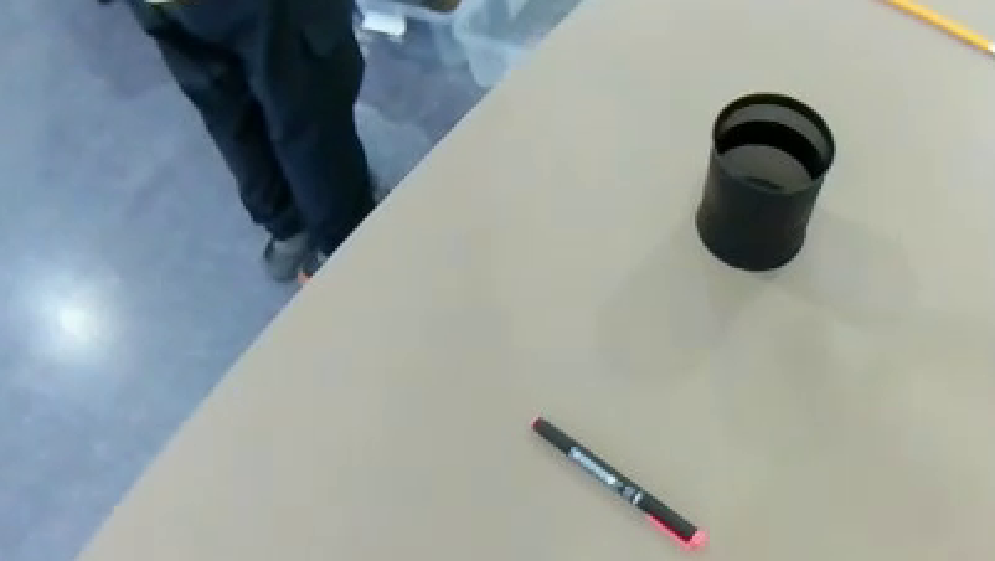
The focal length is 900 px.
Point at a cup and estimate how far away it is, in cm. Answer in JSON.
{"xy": [775, 150], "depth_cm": 60.6}
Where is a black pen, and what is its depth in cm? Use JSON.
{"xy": [591, 462], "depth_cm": 57.9}
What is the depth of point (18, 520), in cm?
158.0
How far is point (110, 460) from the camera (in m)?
1.620
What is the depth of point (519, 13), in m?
1.914
